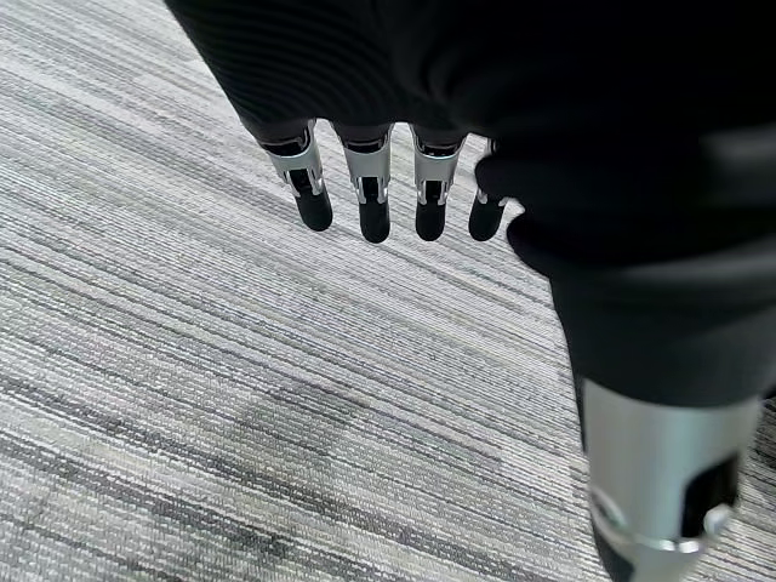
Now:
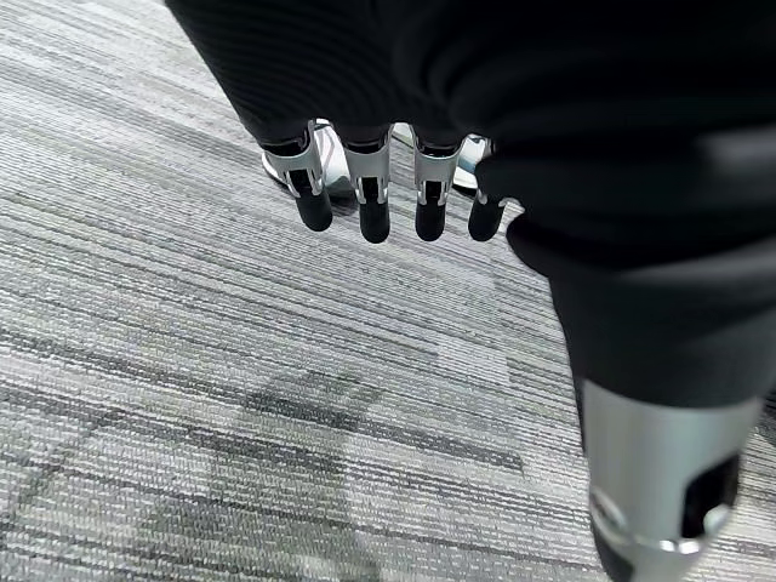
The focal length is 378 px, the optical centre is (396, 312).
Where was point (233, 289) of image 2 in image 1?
[314, 378]
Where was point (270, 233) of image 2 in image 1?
[349, 315]
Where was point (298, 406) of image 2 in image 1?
[370, 517]
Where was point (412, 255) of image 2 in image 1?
[478, 340]
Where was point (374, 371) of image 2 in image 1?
[440, 478]
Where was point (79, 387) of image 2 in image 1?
[179, 487]
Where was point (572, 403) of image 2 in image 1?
hidden
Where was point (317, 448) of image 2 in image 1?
[385, 567]
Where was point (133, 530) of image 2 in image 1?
out of view
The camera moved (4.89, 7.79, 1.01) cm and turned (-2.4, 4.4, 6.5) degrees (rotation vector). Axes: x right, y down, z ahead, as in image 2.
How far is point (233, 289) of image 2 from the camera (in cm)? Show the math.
Match in image 1: (314, 378)
Lens distortion: small
Corrected for the turn = (314, 378) rotated by (2.4, -4.4, -6.5) degrees = (291, 374)
Disparity in y = 374 - 289 = 85 px
Pixels from centre = 374 - 312 = 62 px
Depth = (focal length * move down - pixels from centre * move ahead) / disparity = (378 * 7.79 - 62 * 1.01) / 85 = (2944.62 - 62.62) / 85 = 2882 / 85 = 33.9 cm
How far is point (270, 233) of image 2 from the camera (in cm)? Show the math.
Match in image 1: (349, 315)
Lens distortion: small
Corrected for the turn = (349, 315) rotated by (2.4, -4.4, -6.5) degrees = (319, 306)
Disparity in y = 306 - 233 = 73 px
Pixels from centre = 306 - 312 = -6 px
Depth = (focal length * move down - pixels from centre * move ahead) / disparity = (378 * 7.79 - (-6) * 1.01) / 73 = (2944.62 - (-6.06)) / 73 = 2950.68 / 73 = 40.4 cm
